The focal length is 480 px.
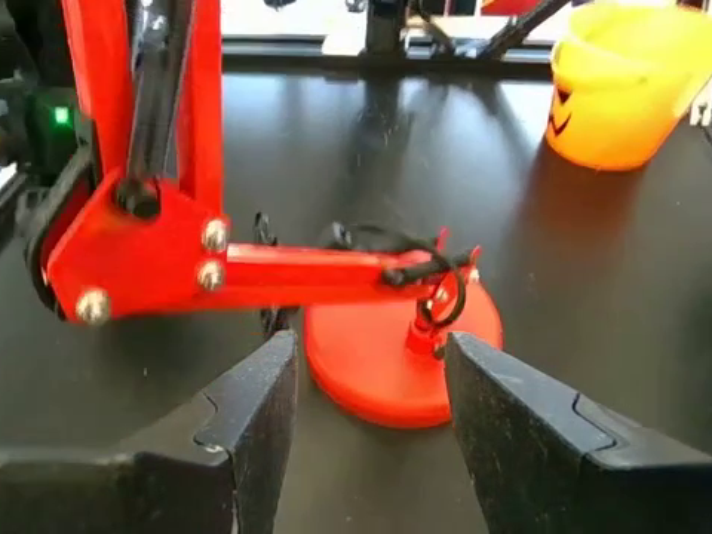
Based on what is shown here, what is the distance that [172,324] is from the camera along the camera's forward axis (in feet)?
1.260

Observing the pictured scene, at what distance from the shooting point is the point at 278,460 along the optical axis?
8.2cm

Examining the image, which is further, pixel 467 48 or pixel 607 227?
pixel 467 48

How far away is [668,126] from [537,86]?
0.189m

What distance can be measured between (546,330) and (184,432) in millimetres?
372

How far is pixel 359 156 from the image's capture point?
536 mm

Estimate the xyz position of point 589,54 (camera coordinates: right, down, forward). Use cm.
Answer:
(20.8, -19.0, 44.8)

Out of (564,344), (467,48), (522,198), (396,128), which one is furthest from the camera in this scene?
(467,48)

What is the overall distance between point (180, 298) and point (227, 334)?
0.248 m

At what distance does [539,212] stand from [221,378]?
45.3 cm

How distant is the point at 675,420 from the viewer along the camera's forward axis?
342mm

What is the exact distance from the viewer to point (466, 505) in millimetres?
301

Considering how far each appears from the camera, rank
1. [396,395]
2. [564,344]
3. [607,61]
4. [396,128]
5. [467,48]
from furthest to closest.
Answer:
[467,48], [396,128], [607,61], [564,344], [396,395]

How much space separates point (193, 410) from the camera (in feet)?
0.218

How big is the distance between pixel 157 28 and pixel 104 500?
0.344ft

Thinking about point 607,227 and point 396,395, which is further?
point 607,227

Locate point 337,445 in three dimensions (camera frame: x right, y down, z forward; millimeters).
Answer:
(-13, 121, 323)

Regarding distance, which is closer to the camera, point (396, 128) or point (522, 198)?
point (522, 198)

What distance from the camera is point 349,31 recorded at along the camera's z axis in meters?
0.705

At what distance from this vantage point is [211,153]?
132 mm

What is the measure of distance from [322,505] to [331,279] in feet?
0.551

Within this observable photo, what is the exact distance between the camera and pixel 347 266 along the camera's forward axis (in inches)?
8.51

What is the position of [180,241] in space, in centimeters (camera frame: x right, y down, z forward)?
(-5.0, -0.7, 13.3)
